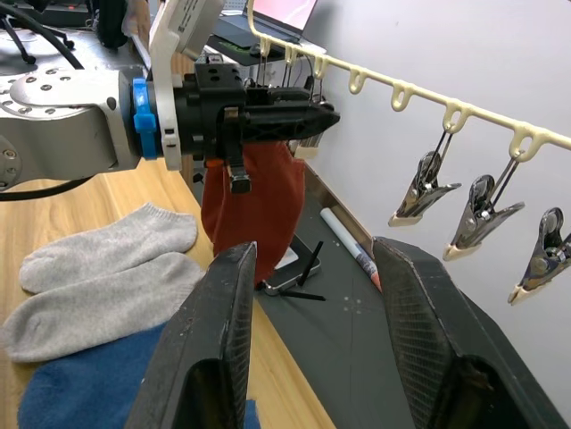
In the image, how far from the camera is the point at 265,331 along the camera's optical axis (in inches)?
13.61

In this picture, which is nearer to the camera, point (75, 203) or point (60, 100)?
point (60, 100)

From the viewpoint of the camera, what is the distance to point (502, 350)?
6.0cm

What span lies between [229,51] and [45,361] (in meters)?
1.049

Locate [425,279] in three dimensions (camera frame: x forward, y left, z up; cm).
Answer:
(7.2, -2.9, -1.4)

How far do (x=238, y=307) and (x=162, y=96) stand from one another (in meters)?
0.175

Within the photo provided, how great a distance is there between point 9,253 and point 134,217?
0.423ft

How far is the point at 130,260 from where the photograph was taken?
372mm

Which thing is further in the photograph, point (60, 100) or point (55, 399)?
point (55, 399)

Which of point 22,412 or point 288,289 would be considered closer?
point 22,412

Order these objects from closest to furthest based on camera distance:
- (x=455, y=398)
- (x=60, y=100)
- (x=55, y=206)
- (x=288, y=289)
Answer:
(x=455, y=398)
(x=60, y=100)
(x=55, y=206)
(x=288, y=289)

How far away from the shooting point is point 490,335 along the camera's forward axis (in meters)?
0.062

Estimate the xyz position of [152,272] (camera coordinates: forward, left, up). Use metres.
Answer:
(0.368, 0.144, -0.064)

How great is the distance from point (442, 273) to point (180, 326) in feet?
0.179

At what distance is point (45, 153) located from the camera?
0.639ft

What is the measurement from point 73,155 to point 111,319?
0.596 feet

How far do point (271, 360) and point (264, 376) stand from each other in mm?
17

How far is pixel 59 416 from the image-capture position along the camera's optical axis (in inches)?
9.85

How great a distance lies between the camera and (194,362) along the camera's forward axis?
5.8 cm

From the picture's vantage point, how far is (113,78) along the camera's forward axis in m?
0.213

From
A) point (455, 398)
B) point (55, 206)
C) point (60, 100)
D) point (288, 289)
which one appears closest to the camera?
point (455, 398)

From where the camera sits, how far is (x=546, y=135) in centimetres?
18.8

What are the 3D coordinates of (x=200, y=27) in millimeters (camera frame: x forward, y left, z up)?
(199, 51, 106)
